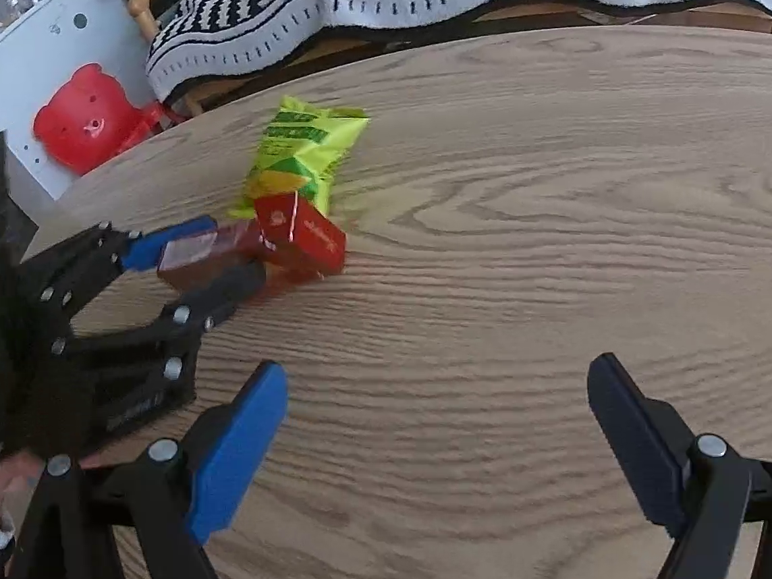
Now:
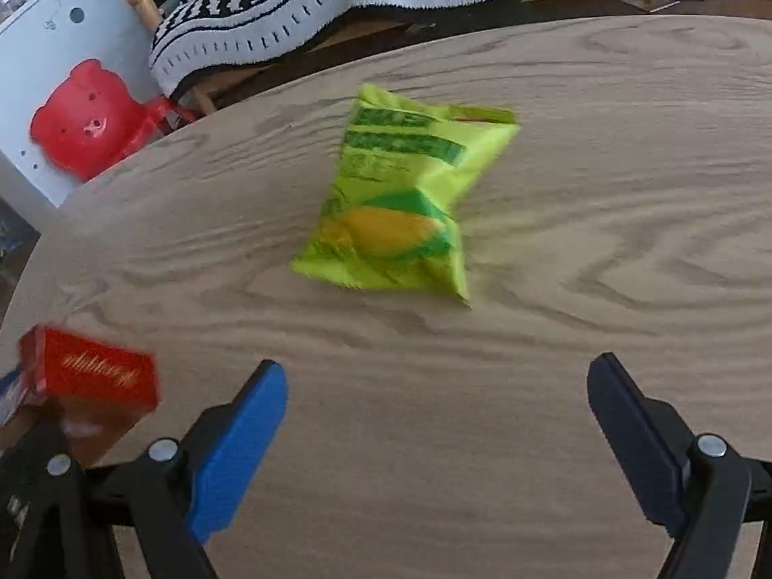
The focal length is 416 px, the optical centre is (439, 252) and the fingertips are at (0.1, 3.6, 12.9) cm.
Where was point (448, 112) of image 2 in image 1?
[330, 112]
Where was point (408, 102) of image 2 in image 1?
[311, 107]
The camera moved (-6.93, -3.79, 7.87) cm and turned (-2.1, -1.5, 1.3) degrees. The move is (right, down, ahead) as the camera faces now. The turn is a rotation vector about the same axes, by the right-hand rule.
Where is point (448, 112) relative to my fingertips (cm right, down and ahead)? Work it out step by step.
Same point in image 1: (330, 112)
Lens distortion: too large to triangulate
Depth by eye ≈ 16.5 cm
Right of the camera ≈ 0.4 cm
Down from the camera ≈ -5.8 cm
From the fingertips = (right, down, depth) - fingertips = (0.4, -5.8, 16.5) - (0.1, 3.6, 12.9) = (0.3, -9.4, 3.6) cm
Between the fingers? no
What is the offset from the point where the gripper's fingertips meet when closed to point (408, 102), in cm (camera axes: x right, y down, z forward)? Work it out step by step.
Same point in image 1: (311, 107)
Lens distortion: too large to triangulate
Depth by eye ≈ 17.4 cm
Right of the camera ≈ -1.4 cm
Down from the camera ≈ -6.6 cm
From the fingertips = (right, down, depth) - fingertips = (-1.4, -6.6, 17.4) - (0.1, 3.6, 12.9) = (-1.5, -10.2, 4.5) cm
Between the fingers? no
